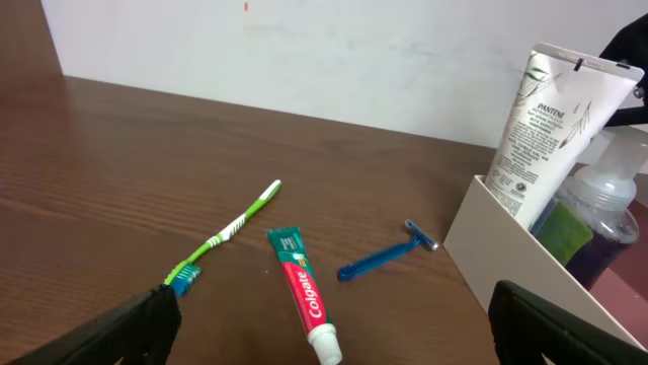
> If one arm comes in from the left edge of the photo and another from the right, which arm is farther from the white tube, right or left? Answer in JSON.
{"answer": "left"}
> Pulling a string tight with the toothpaste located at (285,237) as the anchor and the white tube as the far end, which way does it stretch in the image, right or left? Answer in JSON.
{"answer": "right"}
